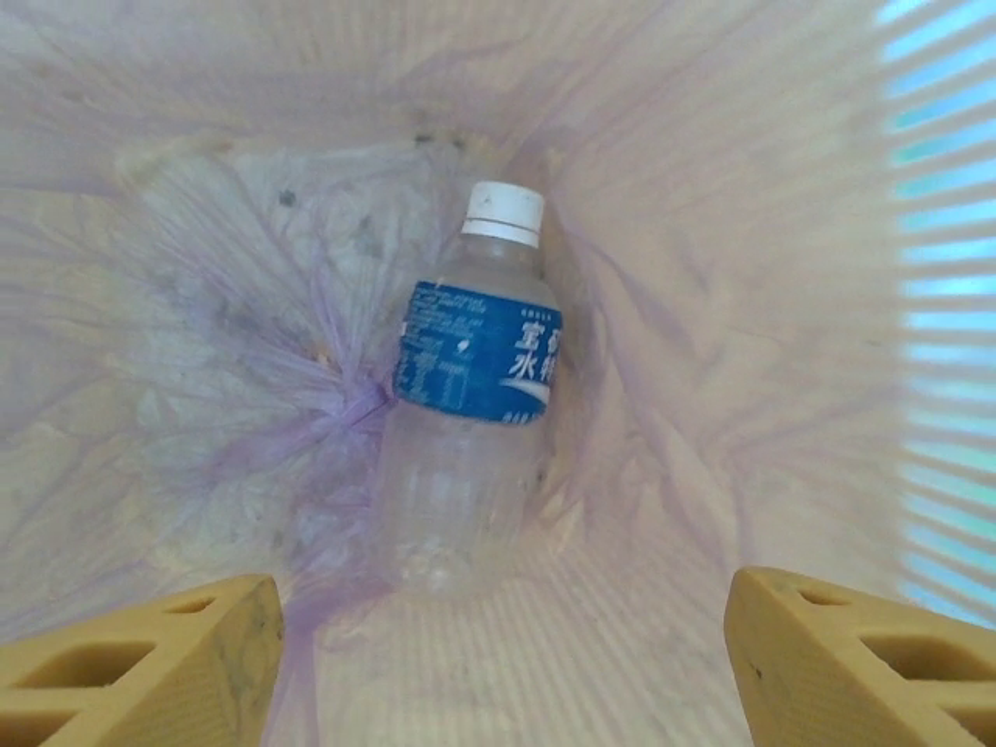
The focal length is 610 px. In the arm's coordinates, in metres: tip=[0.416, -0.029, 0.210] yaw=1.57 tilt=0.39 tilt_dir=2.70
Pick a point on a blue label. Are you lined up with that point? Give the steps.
Blue label: at (478, 354)
Going straight down, the gripper lands at: (442, 437)
Gap right in the picture ≈ 0.013 m
Gap up in the picture ≈ 0.030 m
Picture right, in the arm's axes = (cos(yaw), sin(yaw)) = (cos(1.57), sin(1.57)) = (0.001, 1.000)
Picture up, in the arm's axes = (-sin(yaw), cos(yaw)) = (-1.000, 0.001)
Move = gap right × picture right + gap up × picture up = 0.013 × (0.001, 1.000) + 0.030 × (-1.000, 0.001) = (-0.030, 0.013) m
Target = tip + move = (0.416, -0.029) + (-0.030, 0.013) = (0.386, -0.016) m
Distance to move = √((-0.030)² + 0.013²) = 0.033 m
Lined up (within 0.02 m)? 0.033 ≥ 0.02, so no
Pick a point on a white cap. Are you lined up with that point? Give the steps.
White cap: at (506, 210)
Going straight down, the gripper lands at: (442, 437)
Gap right in the picture ≈ 0.027 m
Gap up in the picture ≈ 0.082 m
Picture right, in the arm's axes = (cos(yaw), sin(yaw)) = (cos(1.57), sin(1.57)) = (0.001, 1.000)
Picture up, in the arm's axes = (-sin(yaw), cos(yaw)) = (-1.000, 0.001)
Move = gap right × picture right + gap up × picture up = 0.027 × (0.001, 1.000) + 0.082 × (-1.000, 0.001) = (-0.082, 0.027) m
Target = tip + move = (0.416, -0.029) + (-0.082, 0.027) = (0.334, -0.002) m
Distance to move = √((-0.082)² + 0.027²) = 0.086 m
Lined up (within 0.02 m)? 0.086 ≥ 0.02, so no
